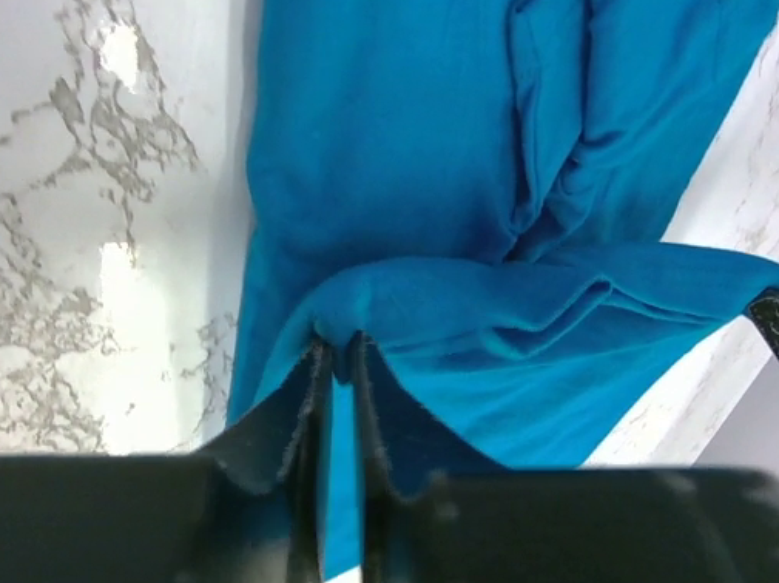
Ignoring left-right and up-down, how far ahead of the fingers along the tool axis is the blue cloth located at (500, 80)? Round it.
8 cm.
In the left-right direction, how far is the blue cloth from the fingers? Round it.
Right by 5 cm.
